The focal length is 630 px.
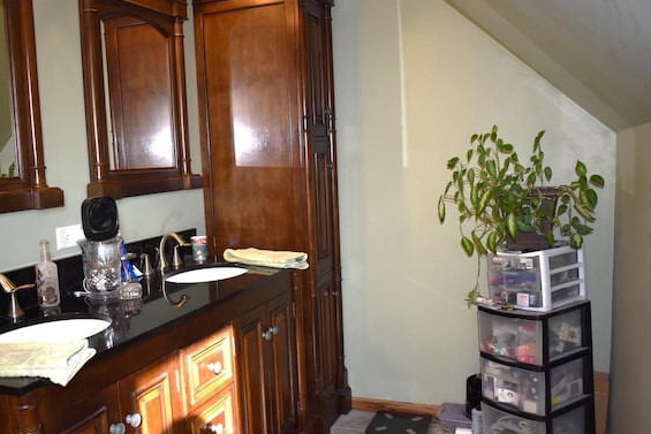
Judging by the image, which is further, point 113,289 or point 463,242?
point 463,242

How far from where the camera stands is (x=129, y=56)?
2.63 m

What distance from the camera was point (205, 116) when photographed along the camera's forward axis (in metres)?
3.11

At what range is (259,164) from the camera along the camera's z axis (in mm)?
3062

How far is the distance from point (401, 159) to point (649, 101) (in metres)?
1.71

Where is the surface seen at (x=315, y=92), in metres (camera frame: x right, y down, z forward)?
(-0.05, -0.61, 3.10)

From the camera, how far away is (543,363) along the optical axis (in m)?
2.69

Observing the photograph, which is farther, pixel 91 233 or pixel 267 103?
pixel 267 103

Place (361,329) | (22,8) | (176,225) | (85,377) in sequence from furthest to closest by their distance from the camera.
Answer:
(361,329), (176,225), (22,8), (85,377)

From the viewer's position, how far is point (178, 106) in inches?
115

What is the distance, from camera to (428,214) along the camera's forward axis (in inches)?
130

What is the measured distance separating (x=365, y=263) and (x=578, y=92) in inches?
55.0

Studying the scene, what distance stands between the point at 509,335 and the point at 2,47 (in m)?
2.29

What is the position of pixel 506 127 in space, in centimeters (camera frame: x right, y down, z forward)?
(90, -45, 316)

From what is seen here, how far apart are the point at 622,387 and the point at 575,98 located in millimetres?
1275

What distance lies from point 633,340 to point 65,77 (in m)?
2.25

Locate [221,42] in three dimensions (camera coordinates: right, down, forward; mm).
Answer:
(-499, -843, 3041)

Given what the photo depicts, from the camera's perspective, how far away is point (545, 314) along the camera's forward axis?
269 centimetres

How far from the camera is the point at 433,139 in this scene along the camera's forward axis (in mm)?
3270

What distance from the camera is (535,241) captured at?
279 centimetres

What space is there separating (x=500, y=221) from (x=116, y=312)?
1670 mm

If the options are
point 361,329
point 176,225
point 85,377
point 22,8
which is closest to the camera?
point 85,377
